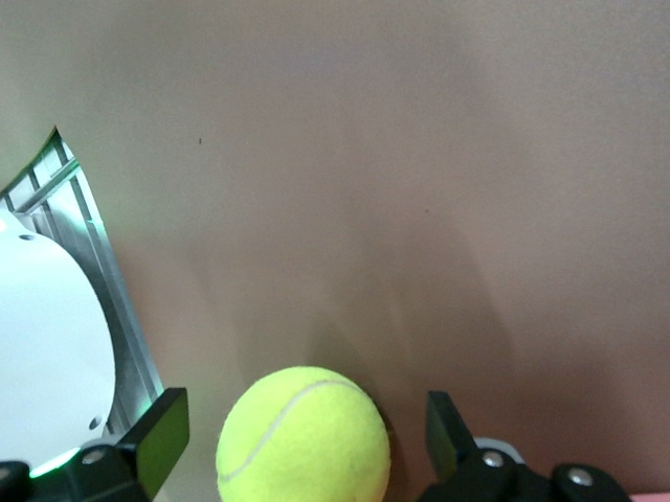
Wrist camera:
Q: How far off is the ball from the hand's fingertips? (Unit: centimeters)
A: 3.3 cm
